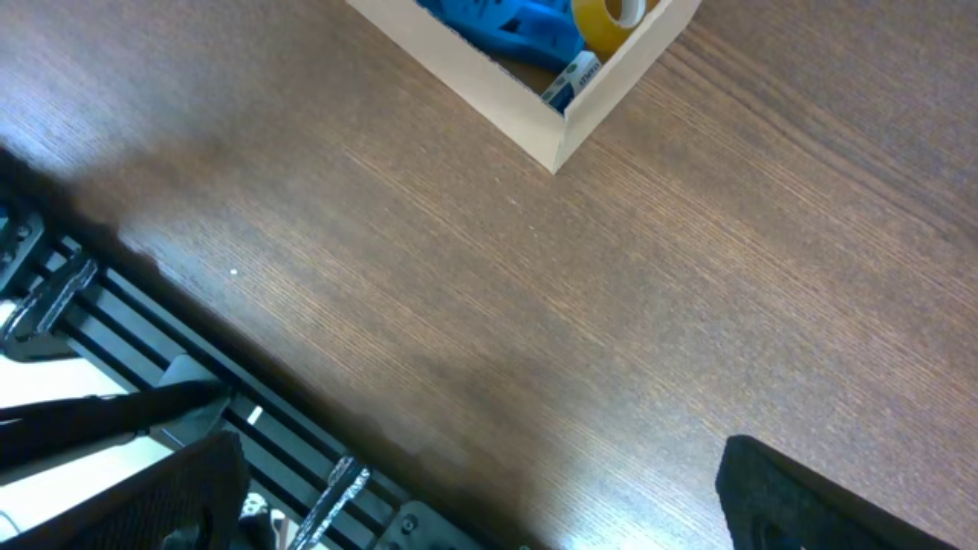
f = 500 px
- What movement along the gripper's own three axes takes its tips to the box at pixel [544, 132]?
- That's 1.2 inches right, 1.2 inches up and 8.0 inches forward.
